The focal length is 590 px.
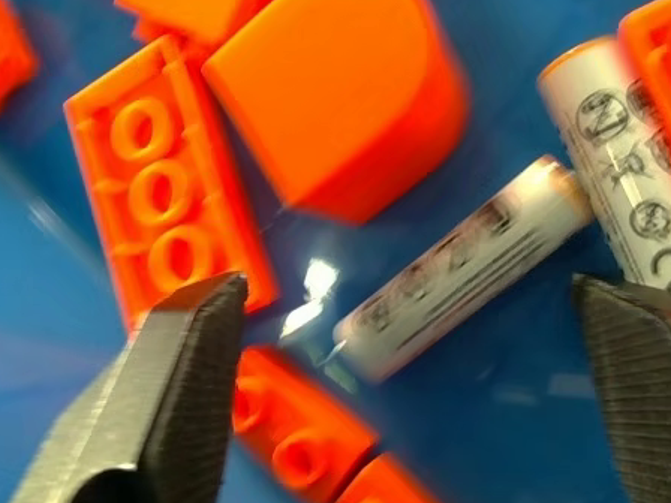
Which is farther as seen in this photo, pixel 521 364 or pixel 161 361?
pixel 521 364

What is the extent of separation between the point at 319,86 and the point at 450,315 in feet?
0.148

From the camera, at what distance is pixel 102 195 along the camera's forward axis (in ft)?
0.406

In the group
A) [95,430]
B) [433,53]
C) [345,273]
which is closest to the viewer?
[95,430]

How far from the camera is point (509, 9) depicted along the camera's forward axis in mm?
109

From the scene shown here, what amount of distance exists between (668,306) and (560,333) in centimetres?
2.8

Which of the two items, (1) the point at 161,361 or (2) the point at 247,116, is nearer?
(1) the point at 161,361

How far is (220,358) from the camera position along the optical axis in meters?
0.084

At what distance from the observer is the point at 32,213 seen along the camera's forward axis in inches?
5.94

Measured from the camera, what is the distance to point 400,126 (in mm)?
93

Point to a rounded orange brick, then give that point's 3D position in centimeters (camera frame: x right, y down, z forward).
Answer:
(340, 89), at (0.1, -2.6, 9.3)

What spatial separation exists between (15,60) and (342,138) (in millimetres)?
105

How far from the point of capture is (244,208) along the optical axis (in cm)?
12.3

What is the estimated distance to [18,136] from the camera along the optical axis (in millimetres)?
156

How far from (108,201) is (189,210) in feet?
0.061

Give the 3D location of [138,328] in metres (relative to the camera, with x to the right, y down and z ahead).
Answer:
(-0.025, 0.010, 0.076)

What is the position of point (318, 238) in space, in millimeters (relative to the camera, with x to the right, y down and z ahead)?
(-4, -3, 122)

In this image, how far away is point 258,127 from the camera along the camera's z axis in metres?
0.099
